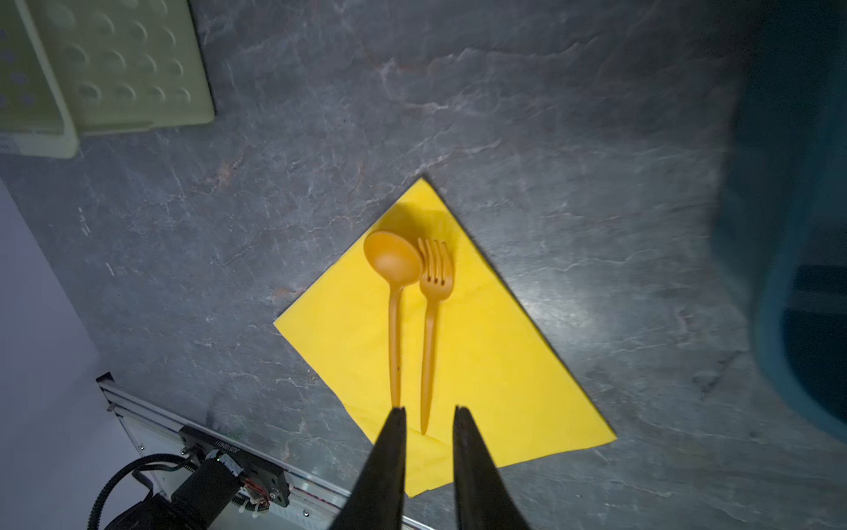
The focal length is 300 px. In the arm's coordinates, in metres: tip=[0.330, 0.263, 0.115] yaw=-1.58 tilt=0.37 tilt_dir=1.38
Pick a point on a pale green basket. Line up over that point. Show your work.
Pale green basket: pixel (101, 63)
Spot straight below the gripper: (485, 276)
Offset right in the picture ≈ -0.192 m
Offset up in the picture ≈ 0.108 m
Picture right, in the arm's axes = (cos(yaw), sin(yaw)) = (cos(-1.58), sin(-1.58)) = (-0.009, -1.000)
Picture up, in the arm's axes = (-sin(yaw), cos(yaw)) = (1.000, -0.009)
Move = offset right × picture right + offset up × picture up = -0.192 × (-0.009, -1.000) + 0.108 × (1.000, -0.009) = (0.110, 0.191) m
New position = tip + move = (0.330, 0.263) + (0.110, 0.191) = (0.440, 0.454) m
Distance to move = √(0.110² + 0.191²) = 0.220 m
Lined up before moving (within 0.02 m)? 0.220 ≥ 0.02, so no
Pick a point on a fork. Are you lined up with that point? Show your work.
Fork: pixel (436, 278)
Spot straight below the gripper: (485, 276)
Offset right in the picture ≈ -0.030 m
Offset up in the picture ≈ -0.003 m
Picture right, in the arm's axes = (cos(yaw), sin(yaw)) = (cos(-1.58), sin(-1.58)) = (-0.009, -1.000)
Picture up, in the arm's axes = (-sin(yaw), cos(yaw)) = (1.000, -0.009)
Move = offset right × picture right + offset up × picture up = -0.030 × (-0.009, -1.000) + (-0.003) × (1.000, -0.009) = (-0.003, 0.030) m
New position = tip + move = (0.330, 0.263) + (-0.003, 0.030) = (0.327, 0.293) m
Distance to move = √((-0.003)² + 0.030²) = 0.030 m
Lined up (within 0.02 m)? 0.030 ≥ 0.02, so no
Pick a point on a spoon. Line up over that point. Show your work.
Spoon: pixel (392, 255)
Spot straight below the gripper: (485, 276)
Offset right in the picture ≈ -0.056 m
Offset up in the picture ≈ 0.011 m
Picture right, in the arm's axes = (cos(yaw), sin(yaw)) = (cos(-1.58), sin(-1.58)) = (-0.009, -1.000)
Picture up, in the arm's axes = (-sin(yaw), cos(yaw)) = (1.000, -0.009)
Move = offset right × picture right + offset up × picture up = -0.056 × (-0.009, -1.000) + 0.011 × (1.000, -0.009) = (0.012, 0.056) m
New position = tip + move = (0.330, 0.263) + (0.012, 0.056) = (0.342, 0.319) m
Distance to move = √(0.012² + 0.056²) = 0.057 m
Lined up before moving (within 0.02 m)? 0.057 ≥ 0.02, so no
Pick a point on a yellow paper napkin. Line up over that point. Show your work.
Yellow paper napkin: pixel (501, 374)
Spot straight below the gripper: (485, 276)
Offset right in the picture ≈ 0.016 m
Offset up in the picture ≈ -0.070 m
Picture right, in the arm's axes = (cos(yaw), sin(yaw)) = (cos(-1.58), sin(-1.58)) = (-0.009, -1.000)
Picture up, in the arm's axes = (-sin(yaw), cos(yaw)) = (1.000, -0.009)
Move = offset right × picture right + offset up × picture up = 0.016 × (-0.009, -1.000) + (-0.070) × (1.000, -0.009) = (-0.070, -0.015) m
New position = tip + move = (0.330, 0.263) + (-0.070, -0.015) = (0.260, 0.248) m
Distance to move = √((-0.070)² + (-0.015)²) = 0.072 m
Lined up before moving (within 0.02 m)? 0.072 ≥ 0.02, so no
